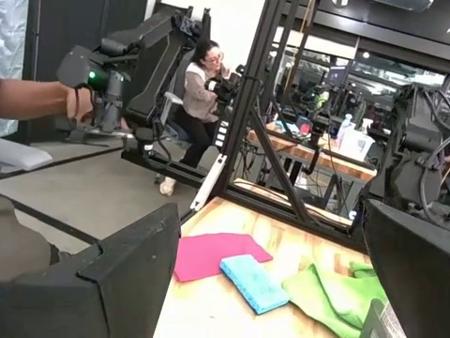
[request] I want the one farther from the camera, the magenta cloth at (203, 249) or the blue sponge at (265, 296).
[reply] The magenta cloth, I'd say.
